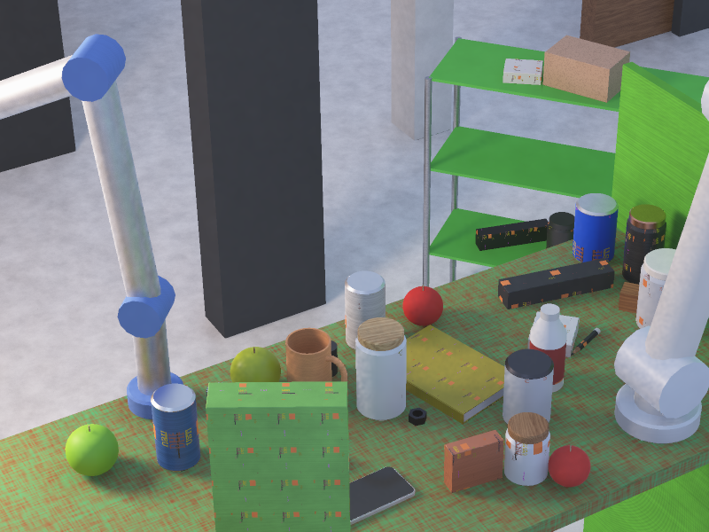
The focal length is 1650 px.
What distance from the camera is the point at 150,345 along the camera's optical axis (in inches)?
99.26

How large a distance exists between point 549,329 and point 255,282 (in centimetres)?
178.4

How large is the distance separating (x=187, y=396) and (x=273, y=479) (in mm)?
278

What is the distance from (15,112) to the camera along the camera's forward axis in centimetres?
239.4

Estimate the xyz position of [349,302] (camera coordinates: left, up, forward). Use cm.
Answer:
(0.8, -6.0, 267.6)

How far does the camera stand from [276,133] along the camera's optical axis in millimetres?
4064

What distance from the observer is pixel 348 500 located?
7.315 feet

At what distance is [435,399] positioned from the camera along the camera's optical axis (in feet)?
8.489

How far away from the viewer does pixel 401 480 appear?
96.18 inches

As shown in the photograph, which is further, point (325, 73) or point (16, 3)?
point (325, 73)

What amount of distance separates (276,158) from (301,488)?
77.60 inches

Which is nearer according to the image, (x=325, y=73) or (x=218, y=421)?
(x=218, y=421)

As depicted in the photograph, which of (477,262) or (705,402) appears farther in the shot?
(477,262)

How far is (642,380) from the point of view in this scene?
8.148 feet

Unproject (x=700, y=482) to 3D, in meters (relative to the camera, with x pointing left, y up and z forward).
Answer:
(-0.636, -0.398, 3.034)

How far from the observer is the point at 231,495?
222.5 centimetres

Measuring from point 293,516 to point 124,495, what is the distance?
0.319 metres
